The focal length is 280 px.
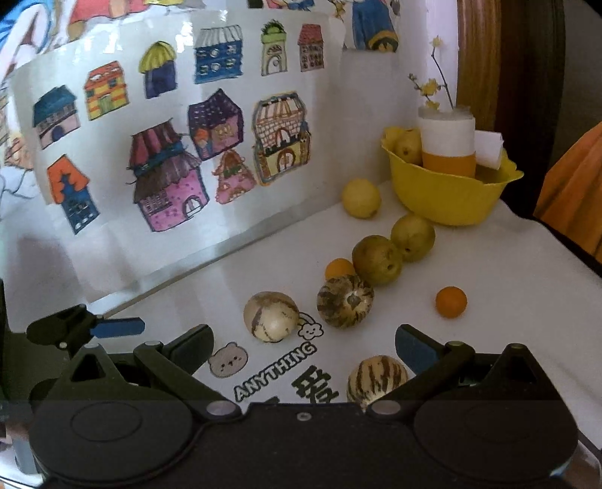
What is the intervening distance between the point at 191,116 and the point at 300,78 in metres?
0.136

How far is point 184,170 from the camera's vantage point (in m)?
0.260

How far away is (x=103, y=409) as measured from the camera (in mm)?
44

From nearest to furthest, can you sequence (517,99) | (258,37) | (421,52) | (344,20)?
(258,37) → (344,20) → (421,52) → (517,99)

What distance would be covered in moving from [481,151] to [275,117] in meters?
0.288

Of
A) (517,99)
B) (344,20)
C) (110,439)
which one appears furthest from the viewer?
(517,99)

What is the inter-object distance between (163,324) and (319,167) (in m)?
0.280

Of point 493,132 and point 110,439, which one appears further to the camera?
point 493,132

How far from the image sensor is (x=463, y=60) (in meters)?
0.320

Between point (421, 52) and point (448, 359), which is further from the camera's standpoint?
point (421, 52)

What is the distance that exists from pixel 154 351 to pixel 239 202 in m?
0.255

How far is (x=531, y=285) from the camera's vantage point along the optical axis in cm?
27.3

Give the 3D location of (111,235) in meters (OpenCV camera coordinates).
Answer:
(-0.203, -0.025, 0.243)

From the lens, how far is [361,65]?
0.317m

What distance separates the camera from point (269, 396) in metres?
0.219

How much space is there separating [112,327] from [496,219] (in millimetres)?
534

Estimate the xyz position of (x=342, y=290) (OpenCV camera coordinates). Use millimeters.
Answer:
(33, 28, 246)

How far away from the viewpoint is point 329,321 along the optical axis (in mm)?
250

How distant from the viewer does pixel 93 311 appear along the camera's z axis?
0.887ft

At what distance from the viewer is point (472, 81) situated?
33.0 centimetres

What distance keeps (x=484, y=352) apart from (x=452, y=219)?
0.626 feet

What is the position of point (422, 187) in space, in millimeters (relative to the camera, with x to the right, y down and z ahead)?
(151, -93, 330)

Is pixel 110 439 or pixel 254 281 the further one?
pixel 254 281
